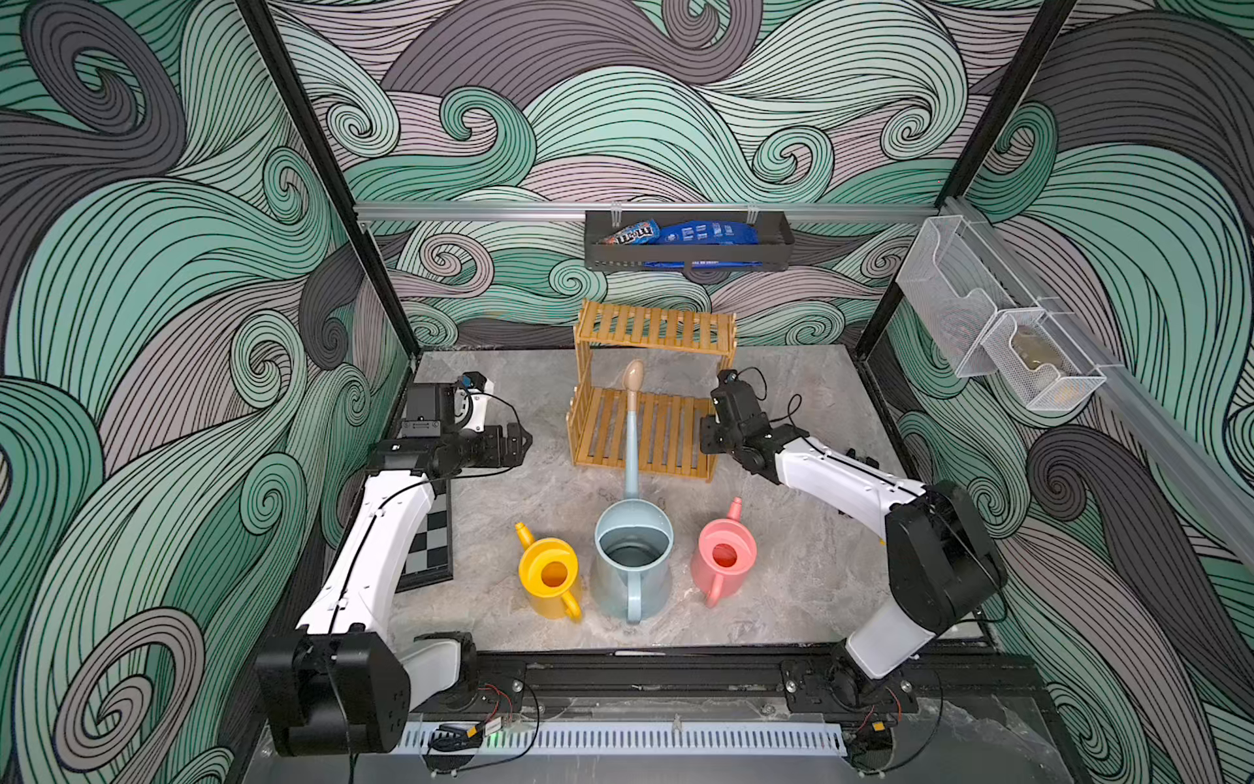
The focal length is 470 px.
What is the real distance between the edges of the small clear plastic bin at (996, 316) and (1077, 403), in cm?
15.7
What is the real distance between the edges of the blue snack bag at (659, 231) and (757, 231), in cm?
19.8
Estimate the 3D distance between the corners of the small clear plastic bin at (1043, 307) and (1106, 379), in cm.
14.1
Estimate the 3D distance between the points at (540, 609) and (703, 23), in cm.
99.9
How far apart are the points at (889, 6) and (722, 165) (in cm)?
32.6
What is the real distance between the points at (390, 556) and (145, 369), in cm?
40.0
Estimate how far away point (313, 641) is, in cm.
40.0
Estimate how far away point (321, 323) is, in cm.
90.5
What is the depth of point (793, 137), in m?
0.879
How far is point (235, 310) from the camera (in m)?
0.700
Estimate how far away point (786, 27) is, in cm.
75.4
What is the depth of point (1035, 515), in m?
0.774
